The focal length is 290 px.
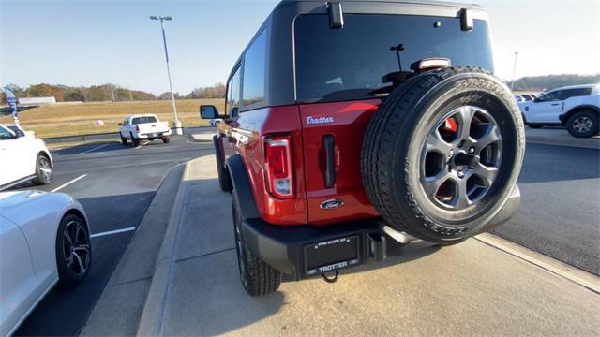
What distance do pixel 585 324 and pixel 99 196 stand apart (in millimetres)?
7493

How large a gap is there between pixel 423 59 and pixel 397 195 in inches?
38.5

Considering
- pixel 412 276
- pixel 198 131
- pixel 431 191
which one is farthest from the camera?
pixel 198 131

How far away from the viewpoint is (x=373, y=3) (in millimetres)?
1926

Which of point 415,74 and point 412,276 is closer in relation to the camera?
point 415,74

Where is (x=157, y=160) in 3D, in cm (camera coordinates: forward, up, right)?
(1064, 30, -528)

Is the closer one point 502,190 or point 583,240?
point 502,190

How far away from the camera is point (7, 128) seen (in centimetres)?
647

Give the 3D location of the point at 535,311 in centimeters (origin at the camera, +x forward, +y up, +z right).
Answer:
(208, -104, 171)

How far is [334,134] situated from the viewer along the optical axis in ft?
5.82

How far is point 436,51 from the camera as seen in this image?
2.14m

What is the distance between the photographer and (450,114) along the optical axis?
66.1 inches

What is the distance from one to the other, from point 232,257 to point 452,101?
2552mm

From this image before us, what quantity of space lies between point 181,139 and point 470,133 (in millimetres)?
19177

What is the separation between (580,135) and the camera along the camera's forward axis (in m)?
9.06

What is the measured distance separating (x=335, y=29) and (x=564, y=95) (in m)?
12.4

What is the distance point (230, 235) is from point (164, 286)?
109 cm

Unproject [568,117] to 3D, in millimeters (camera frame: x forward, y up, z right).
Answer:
(9555, 1704, 8958)

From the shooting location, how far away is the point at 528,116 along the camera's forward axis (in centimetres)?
1141

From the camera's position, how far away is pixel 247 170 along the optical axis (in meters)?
2.29

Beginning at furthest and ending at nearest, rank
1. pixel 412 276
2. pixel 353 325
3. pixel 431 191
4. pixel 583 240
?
pixel 583 240, pixel 412 276, pixel 353 325, pixel 431 191

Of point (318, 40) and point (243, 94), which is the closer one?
point (318, 40)

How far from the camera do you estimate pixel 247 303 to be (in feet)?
7.73
